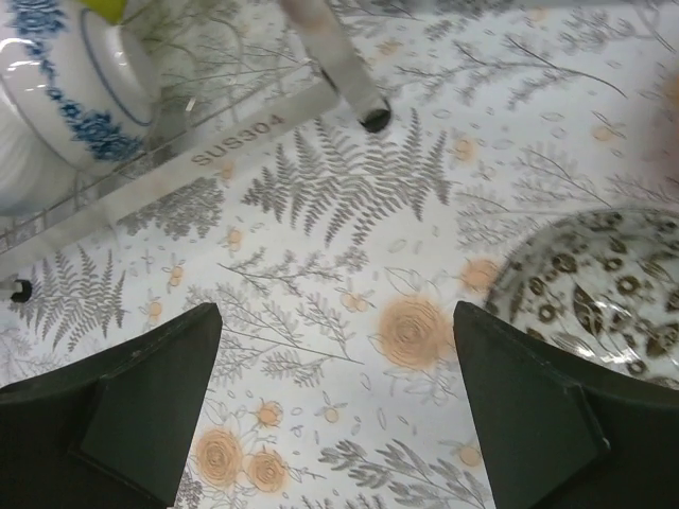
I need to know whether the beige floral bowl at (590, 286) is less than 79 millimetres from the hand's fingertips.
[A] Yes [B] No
[B] No
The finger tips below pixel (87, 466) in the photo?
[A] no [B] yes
[A] no
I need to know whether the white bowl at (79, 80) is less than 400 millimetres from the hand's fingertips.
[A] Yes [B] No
[A] Yes
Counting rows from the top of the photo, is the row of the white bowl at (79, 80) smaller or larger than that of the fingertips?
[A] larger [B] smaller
[B] smaller
